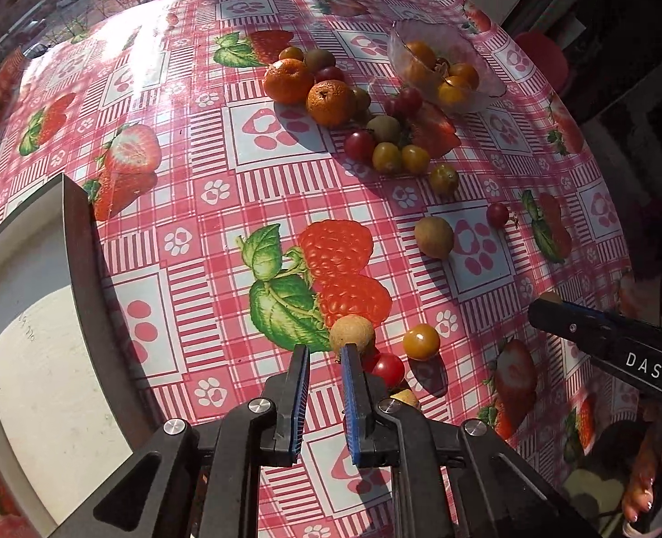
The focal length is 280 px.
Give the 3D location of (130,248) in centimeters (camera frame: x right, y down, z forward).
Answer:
(-12.7, -1.4, 14.3)

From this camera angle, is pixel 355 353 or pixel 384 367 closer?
pixel 355 353

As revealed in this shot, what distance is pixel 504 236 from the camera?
0.201m

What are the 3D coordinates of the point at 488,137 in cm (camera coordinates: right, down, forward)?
(16.1, -13.6, 22.9)

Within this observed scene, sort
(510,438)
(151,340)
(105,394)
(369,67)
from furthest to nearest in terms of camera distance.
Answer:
(369,67) → (510,438) → (151,340) → (105,394)

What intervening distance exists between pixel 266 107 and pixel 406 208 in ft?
0.429

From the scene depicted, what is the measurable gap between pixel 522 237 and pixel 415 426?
21.7 centimetres

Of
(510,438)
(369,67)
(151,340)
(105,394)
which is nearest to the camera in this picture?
(105,394)

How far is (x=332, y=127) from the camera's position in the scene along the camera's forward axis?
18.3 cm

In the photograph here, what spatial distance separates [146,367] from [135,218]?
9.5 centimetres

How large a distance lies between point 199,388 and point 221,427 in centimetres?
9.2

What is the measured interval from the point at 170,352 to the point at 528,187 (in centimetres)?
33.6

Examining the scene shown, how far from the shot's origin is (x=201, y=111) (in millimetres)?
174

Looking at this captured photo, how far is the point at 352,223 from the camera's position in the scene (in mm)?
175

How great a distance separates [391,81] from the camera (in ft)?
0.722

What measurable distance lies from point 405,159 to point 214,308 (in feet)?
0.523

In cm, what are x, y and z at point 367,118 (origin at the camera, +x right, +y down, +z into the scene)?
(2.9, -12.1, 19.9)

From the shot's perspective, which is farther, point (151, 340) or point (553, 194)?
point (553, 194)

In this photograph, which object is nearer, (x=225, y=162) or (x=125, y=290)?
(x=125, y=290)

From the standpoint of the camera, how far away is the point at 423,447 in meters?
0.057

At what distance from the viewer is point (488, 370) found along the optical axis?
0.567 feet

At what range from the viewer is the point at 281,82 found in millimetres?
163

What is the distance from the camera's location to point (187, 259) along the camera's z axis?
0.150 metres
